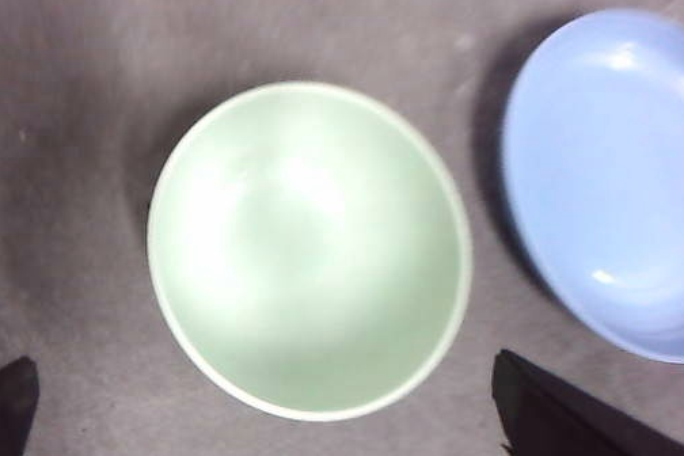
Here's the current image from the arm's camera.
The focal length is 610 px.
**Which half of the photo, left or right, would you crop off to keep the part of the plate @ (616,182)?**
Left.

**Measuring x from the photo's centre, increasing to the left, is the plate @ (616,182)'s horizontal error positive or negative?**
Negative.

